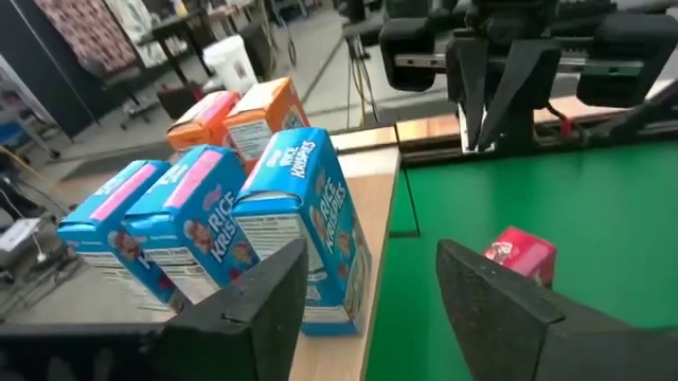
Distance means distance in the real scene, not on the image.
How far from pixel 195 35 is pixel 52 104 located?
6.574 feet

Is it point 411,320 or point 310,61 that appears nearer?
point 411,320

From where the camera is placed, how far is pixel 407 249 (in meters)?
0.472

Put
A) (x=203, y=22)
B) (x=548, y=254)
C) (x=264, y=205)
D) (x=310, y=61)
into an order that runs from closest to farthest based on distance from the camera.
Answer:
(x=264, y=205)
(x=548, y=254)
(x=203, y=22)
(x=310, y=61)

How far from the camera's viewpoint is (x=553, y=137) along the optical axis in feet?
1.753

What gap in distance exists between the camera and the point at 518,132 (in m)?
0.532

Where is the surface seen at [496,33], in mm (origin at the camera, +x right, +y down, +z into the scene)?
(108, -113, 239)

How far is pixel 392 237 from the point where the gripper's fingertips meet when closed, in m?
0.395

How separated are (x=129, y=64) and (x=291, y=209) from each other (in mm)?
5581

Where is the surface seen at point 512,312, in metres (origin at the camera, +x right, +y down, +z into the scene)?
(0.033, 0.023, 0.067)

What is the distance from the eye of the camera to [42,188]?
335.0 cm

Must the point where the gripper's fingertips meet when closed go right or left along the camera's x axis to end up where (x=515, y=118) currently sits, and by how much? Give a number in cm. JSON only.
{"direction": "right", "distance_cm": 11.5}

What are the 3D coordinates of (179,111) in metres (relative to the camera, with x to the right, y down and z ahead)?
(-1.792, -0.905, 3.764)

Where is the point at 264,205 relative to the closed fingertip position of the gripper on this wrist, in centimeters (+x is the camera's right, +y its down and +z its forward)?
(-4.8, -1.3, 5.7)

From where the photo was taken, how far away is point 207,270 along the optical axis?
0.208m

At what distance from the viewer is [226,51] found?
3564 mm

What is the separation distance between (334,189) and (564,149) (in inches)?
18.62

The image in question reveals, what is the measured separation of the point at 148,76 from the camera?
448.7 cm

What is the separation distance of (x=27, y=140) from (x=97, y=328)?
208.36 inches

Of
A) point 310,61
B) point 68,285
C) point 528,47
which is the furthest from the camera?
point 310,61

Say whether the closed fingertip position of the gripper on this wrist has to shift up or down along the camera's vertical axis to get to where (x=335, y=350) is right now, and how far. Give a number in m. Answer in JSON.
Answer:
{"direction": "down", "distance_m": 0.086}

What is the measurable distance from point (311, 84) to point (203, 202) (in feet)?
11.830

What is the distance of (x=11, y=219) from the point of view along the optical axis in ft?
9.414

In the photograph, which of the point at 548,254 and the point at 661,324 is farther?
the point at 661,324

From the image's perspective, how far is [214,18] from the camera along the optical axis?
4.174 metres

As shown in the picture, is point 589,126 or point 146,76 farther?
point 146,76

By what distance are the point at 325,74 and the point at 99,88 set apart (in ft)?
10.347
